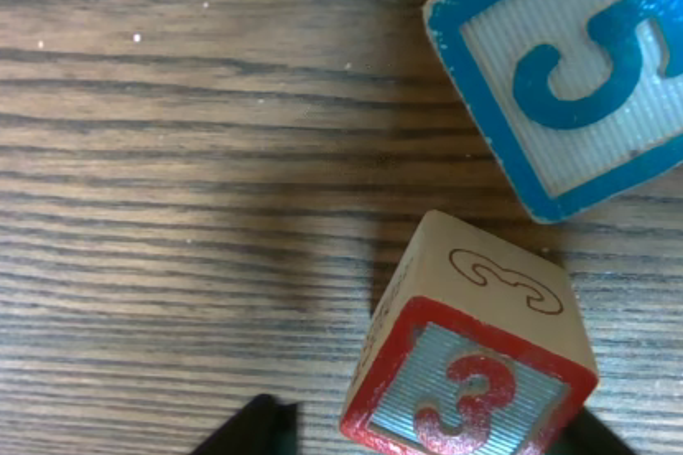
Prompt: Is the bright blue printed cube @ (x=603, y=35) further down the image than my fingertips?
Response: No.

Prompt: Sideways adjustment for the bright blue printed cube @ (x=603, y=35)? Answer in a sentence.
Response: That's 2.2 centimeters to the right.

